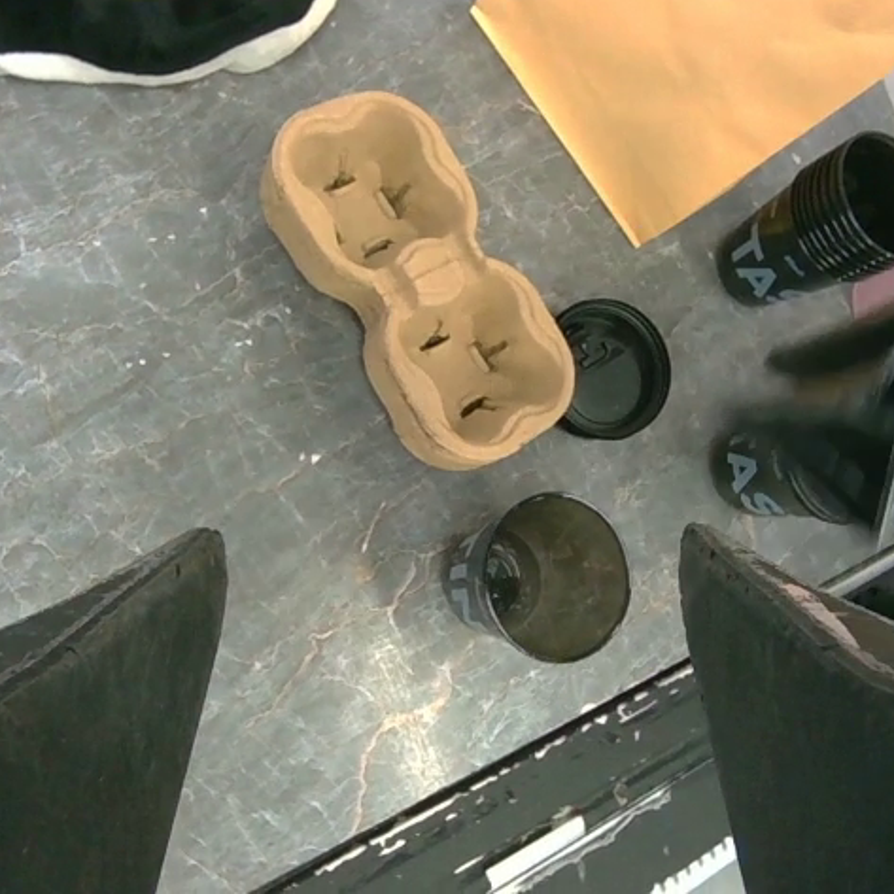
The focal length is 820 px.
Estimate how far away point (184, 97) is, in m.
0.49
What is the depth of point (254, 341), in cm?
48.4
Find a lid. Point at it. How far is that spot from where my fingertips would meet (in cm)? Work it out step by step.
Where the fingertips would meet: at (448, 545), depth ≈ 14.9 cm
Lid: at (615, 341), depth ≈ 55.0 cm
Ahead = object depth - fingertip depth = 55.0 - 14.9 = 40.1 cm
Right of the fingertips ≈ 10.7 cm
Down from the fingertips ≈ -8.7 cm
Distance = √(ahead² + right² + down²) = √(40.1² + 10.7² + (-8.7)²) = 42.4 cm
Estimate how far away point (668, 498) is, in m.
0.58
